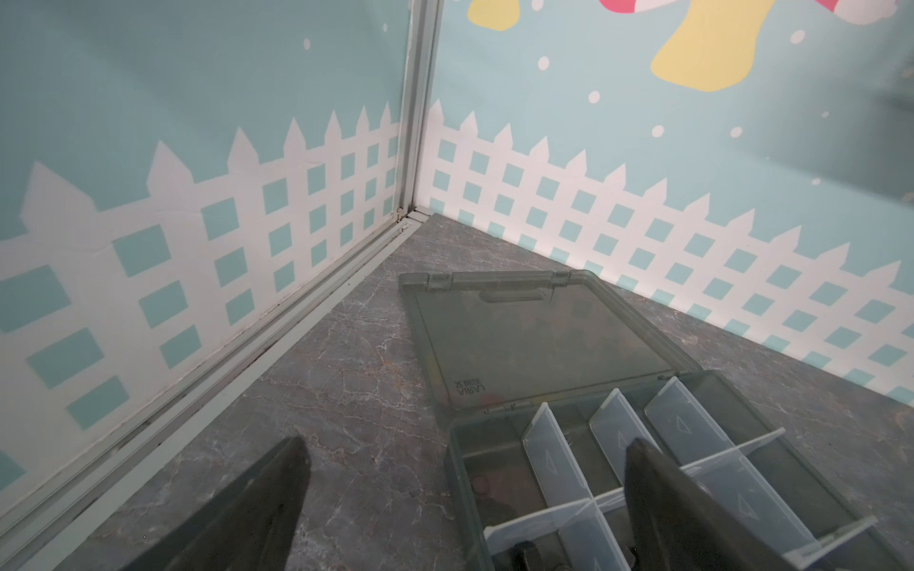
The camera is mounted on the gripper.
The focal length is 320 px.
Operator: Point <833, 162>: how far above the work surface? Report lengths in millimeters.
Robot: 228
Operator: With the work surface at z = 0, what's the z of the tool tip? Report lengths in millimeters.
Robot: 163
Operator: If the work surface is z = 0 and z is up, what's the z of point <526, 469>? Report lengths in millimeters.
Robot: 0
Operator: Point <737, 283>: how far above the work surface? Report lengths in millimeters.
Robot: 52
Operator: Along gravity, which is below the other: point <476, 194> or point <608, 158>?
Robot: point <476, 194>
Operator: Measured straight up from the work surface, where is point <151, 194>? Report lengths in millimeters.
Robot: 118
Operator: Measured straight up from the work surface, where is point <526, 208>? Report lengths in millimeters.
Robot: 44
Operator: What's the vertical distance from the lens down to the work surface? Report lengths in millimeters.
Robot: 258
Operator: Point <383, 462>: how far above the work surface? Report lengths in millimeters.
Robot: 0
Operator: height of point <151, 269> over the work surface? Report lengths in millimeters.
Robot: 65
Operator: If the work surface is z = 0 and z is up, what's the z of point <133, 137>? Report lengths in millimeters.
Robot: 155
